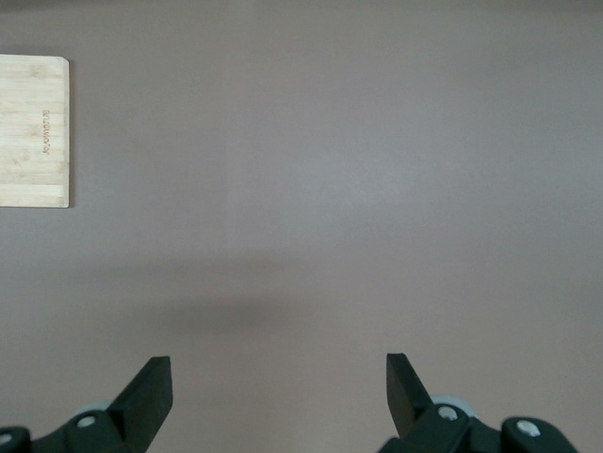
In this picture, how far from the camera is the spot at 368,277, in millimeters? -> It's 608 mm away.
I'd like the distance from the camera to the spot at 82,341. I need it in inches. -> 23.9 in.
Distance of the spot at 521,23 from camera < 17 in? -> no
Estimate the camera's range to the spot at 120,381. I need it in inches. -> Maybe 24.0 in.
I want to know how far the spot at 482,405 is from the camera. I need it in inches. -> I'd say 24.4 in.
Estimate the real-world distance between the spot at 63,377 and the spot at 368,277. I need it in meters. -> ~0.541 m
